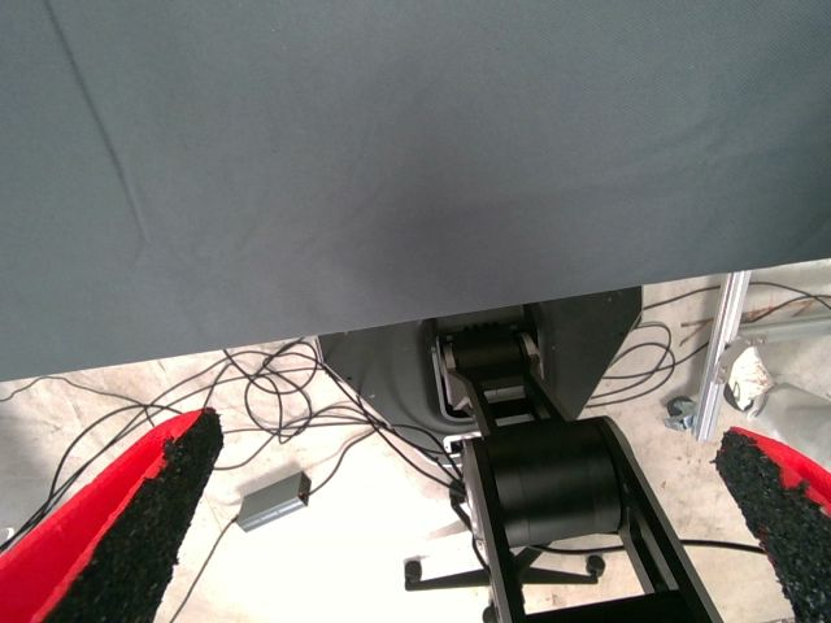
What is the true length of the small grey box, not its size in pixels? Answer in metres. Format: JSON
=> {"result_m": 0.22}
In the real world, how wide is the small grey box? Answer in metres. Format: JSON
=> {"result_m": 0.09}
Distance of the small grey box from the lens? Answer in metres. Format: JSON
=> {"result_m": 1.39}
